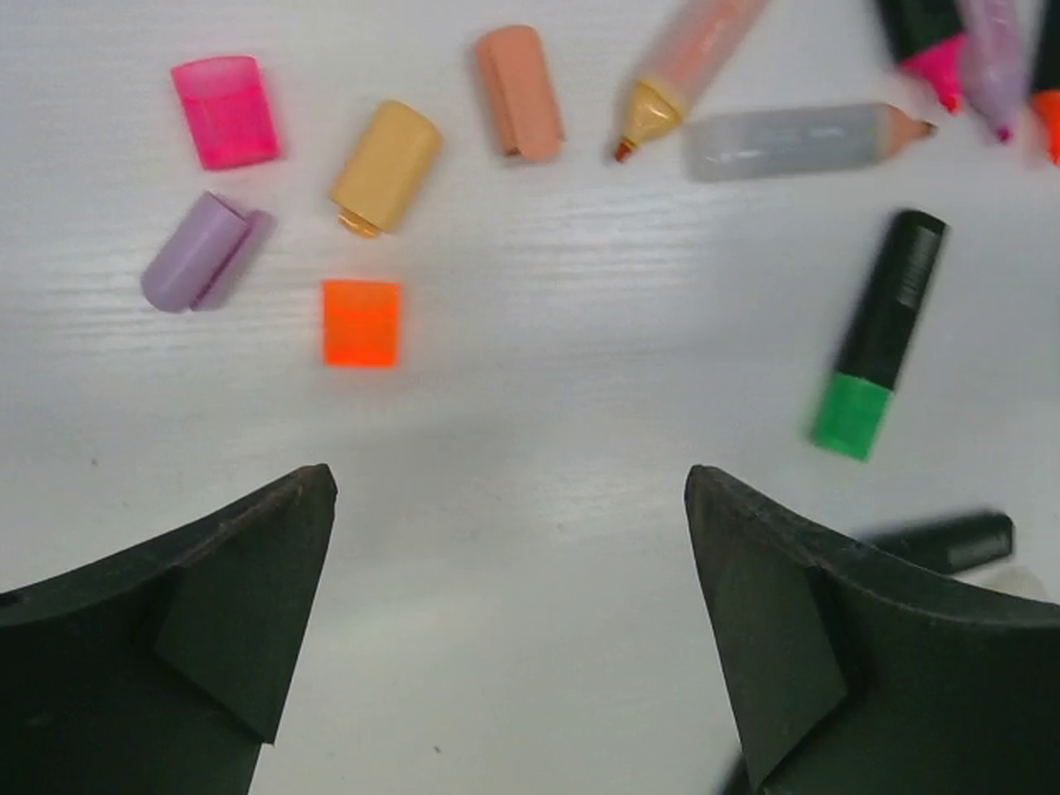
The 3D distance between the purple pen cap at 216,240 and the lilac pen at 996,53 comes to 30.0 centimetres.
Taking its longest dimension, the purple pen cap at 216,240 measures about 4.0 centimetres.
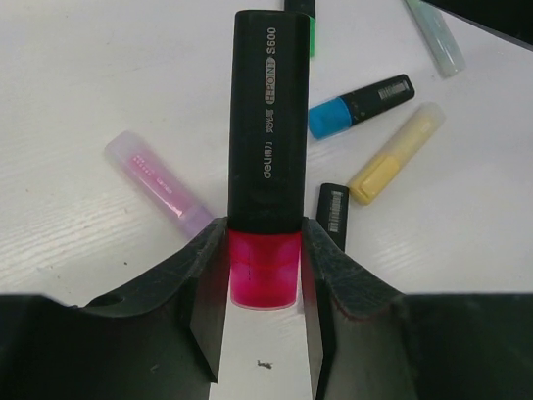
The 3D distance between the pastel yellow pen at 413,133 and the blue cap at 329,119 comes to 8.0 centimetres.
